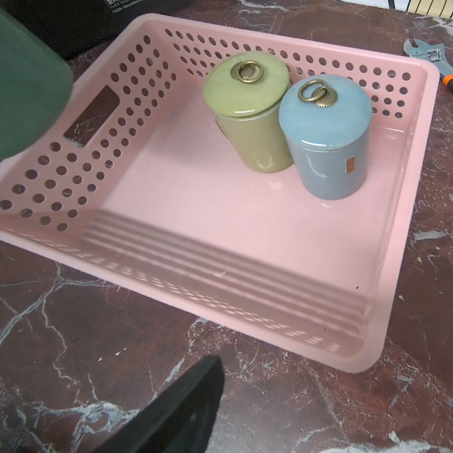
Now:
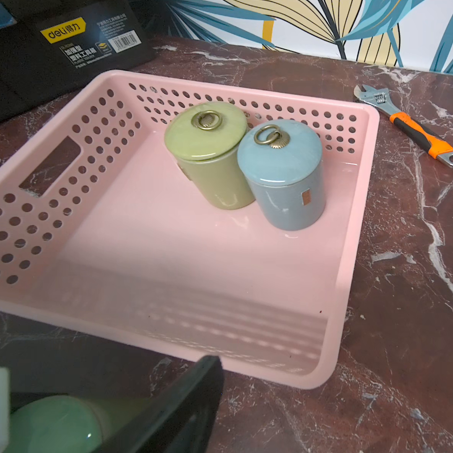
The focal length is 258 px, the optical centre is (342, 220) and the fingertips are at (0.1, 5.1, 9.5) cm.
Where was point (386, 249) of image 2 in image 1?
[430, 228]
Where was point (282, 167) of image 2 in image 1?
[326, 129]
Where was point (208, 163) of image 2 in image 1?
[247, 121]
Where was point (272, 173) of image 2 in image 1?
[315, 136]
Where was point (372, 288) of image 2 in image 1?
[413, 268]
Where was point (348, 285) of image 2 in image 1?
[398, 267]
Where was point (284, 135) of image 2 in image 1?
[331, 92]
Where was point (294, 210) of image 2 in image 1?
[334, 178]
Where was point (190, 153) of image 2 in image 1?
[228, 109]
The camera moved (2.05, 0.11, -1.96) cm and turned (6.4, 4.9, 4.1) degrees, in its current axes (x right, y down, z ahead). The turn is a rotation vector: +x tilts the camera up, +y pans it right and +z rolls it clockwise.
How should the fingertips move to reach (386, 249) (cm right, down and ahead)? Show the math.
Same point in image 1: (430, 228)
Lens distortion: small
Without the rotation = (430, 228) rotated by (-6.4, -4.9, -4.1) degrees = (408, 251)
Parallax in x = 408 - 386 = 22 px
Pixels from centre = 408 - 342 = 66 px
Depth = (focal length · move right - pixels from centre · move ahead) / parallax = (258 · 2.05 - 66 · (-1.96)) / 22 = (528.9 - (-129.36)) / 22 = 658.26 / 22 = 29.9 cm
Right of the camera ≈ 5.1 cm
Down from the camera ≈ 3.1 cm
Offset = (right, down, depth) - fingertips = (5.1, 3.1, 29.9) - (0.1, 5.1, 9.5) = (5.0, -2.0, 20.4) cm
Between the fingers? no
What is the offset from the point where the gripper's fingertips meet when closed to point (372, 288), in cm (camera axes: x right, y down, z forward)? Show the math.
Same point in image 1: (413, 268)
Lens distortion: small
Without the rotation = (413, 268) rotated by (-6.4, -4.9, -4.1) degrees = (396, 293)
Parallax in x = 396 - 372 = 24 px
Pixels from centre = 396 - 342 = 54 px
Depth = (focal length · move right - pixels from centre · move ahead) / parallax = (258 · 2.05 - 54 · (-1.96)) / 24 = (528.9 - (-105.84)) / 24 = 634.74 / 24 = 26.4 cm
Right of the camera ≈ 3.1 cm
Down from the camera ≈ 6.4 cm
Offset = (right, down, depth) - fingertips = (3.1, 6.4, 26.4) - (0.1, 5.1, 9.5) = (3.0, 1.3, 16.9) cm
Between the fingers? no
